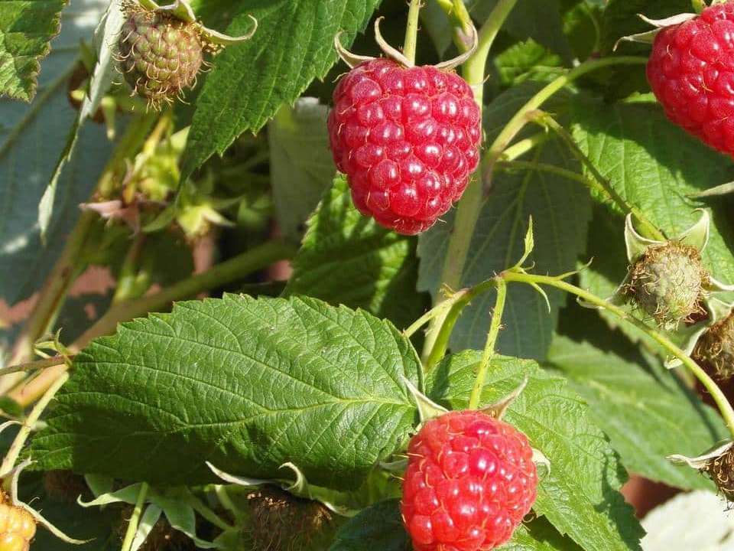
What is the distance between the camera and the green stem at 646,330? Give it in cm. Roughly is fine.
About 23 cm from the camera.
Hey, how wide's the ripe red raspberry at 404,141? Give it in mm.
About 21 mm, judging by the image.
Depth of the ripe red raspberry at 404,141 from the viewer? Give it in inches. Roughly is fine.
It's about 9 in away.
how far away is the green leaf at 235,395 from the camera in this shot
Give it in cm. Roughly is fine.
It's about 23 cm away.
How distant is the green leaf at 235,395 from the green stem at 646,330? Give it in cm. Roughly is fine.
6 cm
